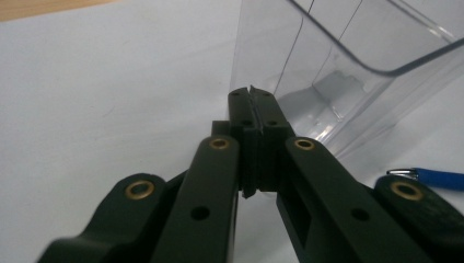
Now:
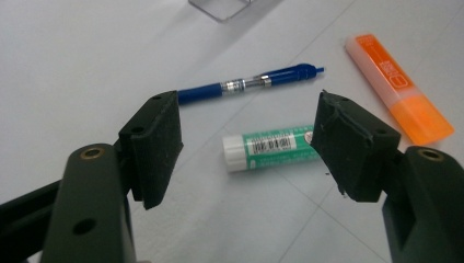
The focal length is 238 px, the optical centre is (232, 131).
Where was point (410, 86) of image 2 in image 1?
out of view
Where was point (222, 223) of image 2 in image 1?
out of view
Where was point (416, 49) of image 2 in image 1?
out of view
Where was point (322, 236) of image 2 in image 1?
out of view
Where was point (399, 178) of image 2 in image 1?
on the gripper
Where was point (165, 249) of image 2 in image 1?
out of view
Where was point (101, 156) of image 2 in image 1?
on the gripper
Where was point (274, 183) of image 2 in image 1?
out of view
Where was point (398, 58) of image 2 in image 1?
out of view
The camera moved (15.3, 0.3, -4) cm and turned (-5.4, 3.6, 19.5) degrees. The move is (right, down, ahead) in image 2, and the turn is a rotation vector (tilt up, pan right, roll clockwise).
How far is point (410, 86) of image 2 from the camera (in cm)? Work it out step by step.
Match in image 1: out of view, so can't triangulate
Estimated depth: about 18.9 cm
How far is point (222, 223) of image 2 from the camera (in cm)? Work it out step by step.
Match in image 1: out of view, so can't triangulate
Estimated depth: about 16.1 cm
